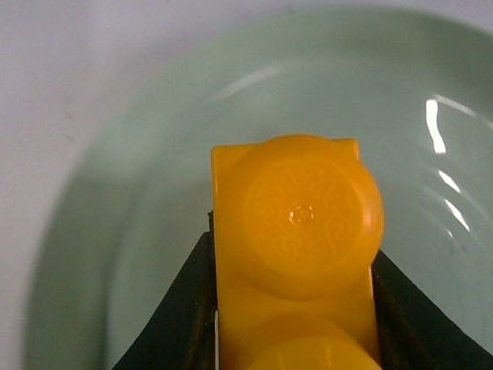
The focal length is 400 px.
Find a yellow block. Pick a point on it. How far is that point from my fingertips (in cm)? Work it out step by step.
Where the fingertips would meet: at (280, 248), depth ≈ 10.0 cm
Yellow block: at (299, 217), depth ≈ 6.8 cm
Forward = object depth − fingertip depth = 6.8 − 10.0 = -3.2 cm
Right of the fingertips ≈ 0.1 cm
Down from the fingertips ≈ -1.2 cm
Straight-line distance = √(forward² + right² + down²) = √((-3.2)² + 0.1² + (-1.2)²) = 3.4 cm
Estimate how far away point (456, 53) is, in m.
0.132
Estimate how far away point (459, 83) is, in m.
0.136
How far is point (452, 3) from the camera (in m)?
0.156
